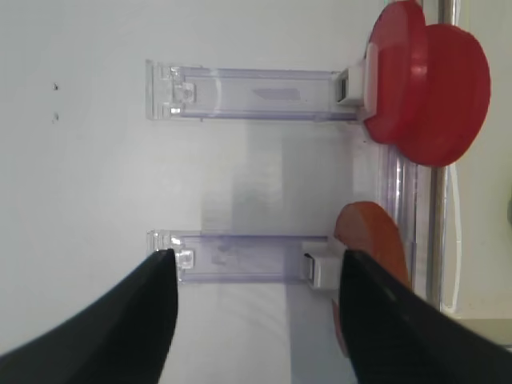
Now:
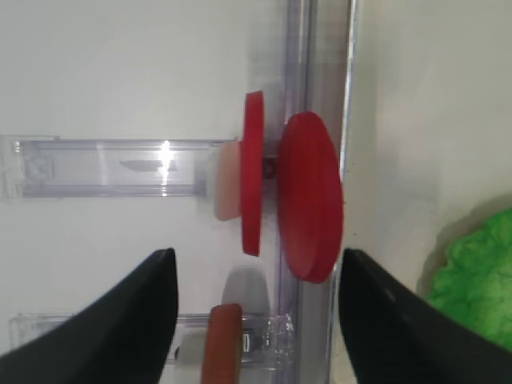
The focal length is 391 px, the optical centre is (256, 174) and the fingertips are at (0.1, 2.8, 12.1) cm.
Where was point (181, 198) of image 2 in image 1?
[302, 123]
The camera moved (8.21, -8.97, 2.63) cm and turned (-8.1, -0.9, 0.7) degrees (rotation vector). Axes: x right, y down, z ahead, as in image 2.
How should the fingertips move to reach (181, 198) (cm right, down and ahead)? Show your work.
Match in image 1: (302, 123)
Lens distortion: small
Corrected for the turn = (302, 123) rotated by (8.1, 0.9, -0.7) degrees = (309, 65)
Parallax in y = 65 - 198 = -133 px
Pixels from centre = 65 - 174 = -109 px
Depth = (focal length * move down - pixels from centre * move ahead) / parallax = (391 * (-8.97) - (-109) * 2.63) / (-133) = (-3507.27 - (-286.67)) / (-133) = -3220.6 / (-133) = 24.2 cm
Right of the camera = (x - centre x) * depth / focal length = (181 - 256) * 24.2 / 391 = -4.6 cm
Down from the camera = (y - centre y) * depth / focal length = (198 - 174) * 24.2 / 391 = 1.5 cm
From the fingertips = (right, down, depth) - fingertips = (-4.6, 1.5, 24.2) - (0.1, 2.8, 12.1) = (-4.7, -1.3, 12.1) cm
Between the fingers? no
